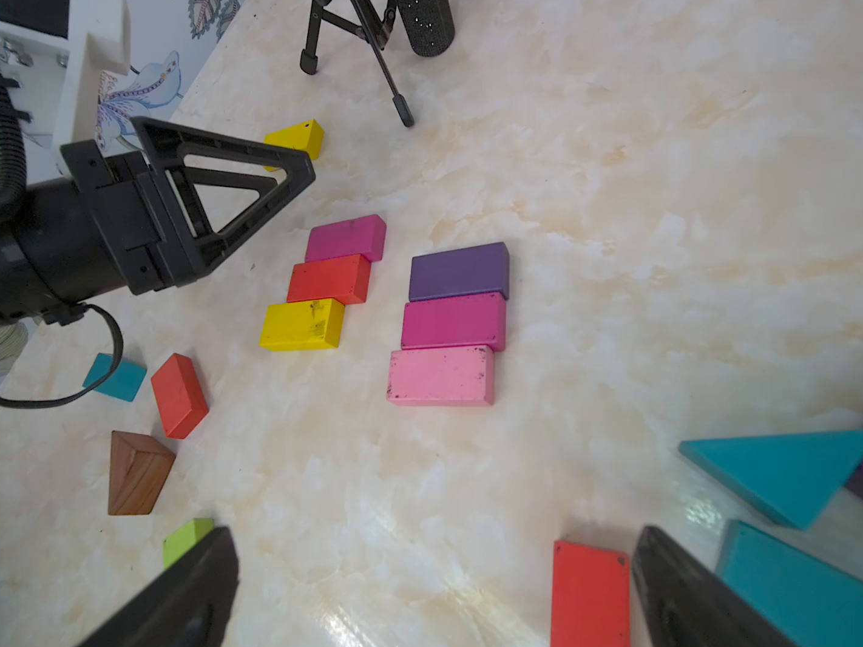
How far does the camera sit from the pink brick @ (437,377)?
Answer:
around 0.226m
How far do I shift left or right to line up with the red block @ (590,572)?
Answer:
right by 0.063m
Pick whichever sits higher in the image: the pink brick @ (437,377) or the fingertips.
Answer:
the pink brick @ (437,377)
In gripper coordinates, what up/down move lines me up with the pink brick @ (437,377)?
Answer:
down by 0.038m
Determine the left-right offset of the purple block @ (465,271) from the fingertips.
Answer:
right by 0.017m
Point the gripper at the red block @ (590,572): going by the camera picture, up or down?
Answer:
down
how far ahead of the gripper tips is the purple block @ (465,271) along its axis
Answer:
around 0.168m
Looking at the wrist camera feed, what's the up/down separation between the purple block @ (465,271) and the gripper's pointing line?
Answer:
up by 0.006m
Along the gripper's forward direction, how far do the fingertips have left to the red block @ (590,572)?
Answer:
around 0.045m
